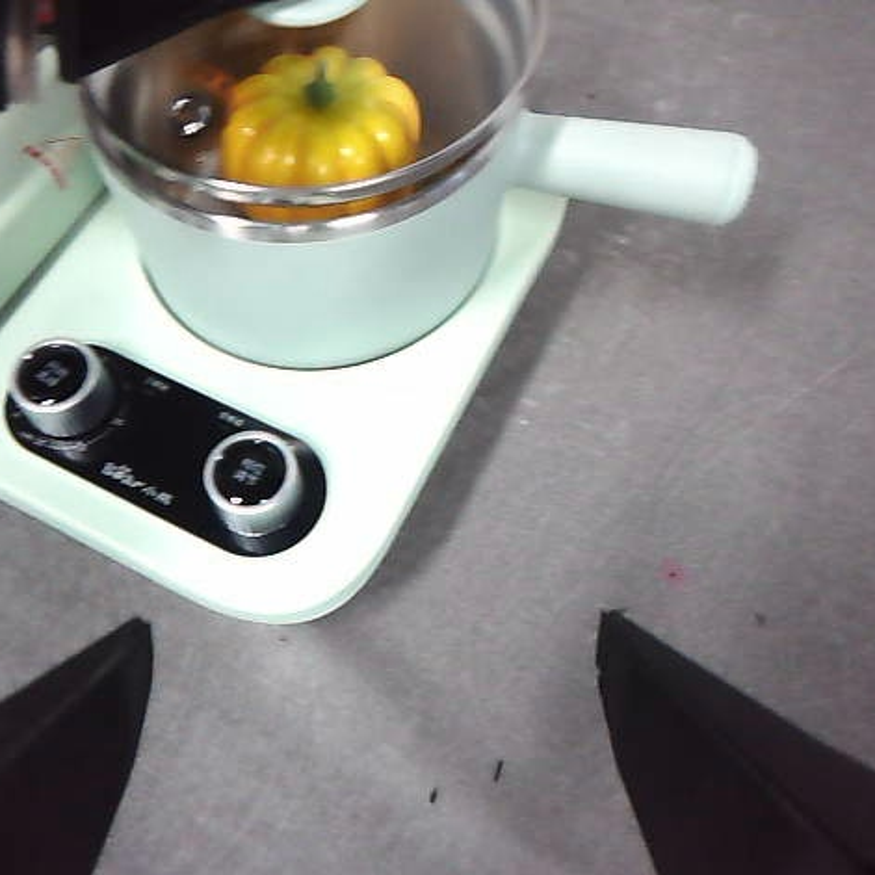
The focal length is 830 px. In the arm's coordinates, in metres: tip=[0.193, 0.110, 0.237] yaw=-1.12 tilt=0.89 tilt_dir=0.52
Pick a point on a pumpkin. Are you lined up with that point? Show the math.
Pumpkin: at (322, 119)
Going straight down, the gripper lands at: (419, 814)
Gap right in the picture ≈ -0.028 m
Gap up in the picture ≈ 0.230 m
Picture right, in the arm's axes = (cos(yaw), sin(yaw)) = (cos(-1.12), sin(-1.12)) = (0.436, -0.900)
Picture up, in the arm's axes = (-sin(yaw), cos(yaw)) = (0.900, 0.436)
Move = gap right × picture right + gap up × picture up = -0.028 × (0.436, -0.900) + 0.230 × (0.900, 0.436) = (0.195, 0.125) m
Target = tip + move = (0.193, 0.110) + (0.195, 0.125) = (0.388, 0.235) m
Distance to move = √(0.195² + 0.125²) = 0.232 m
Lined up (within 0.02 m)? 0.232 ≥ 0.02, so no
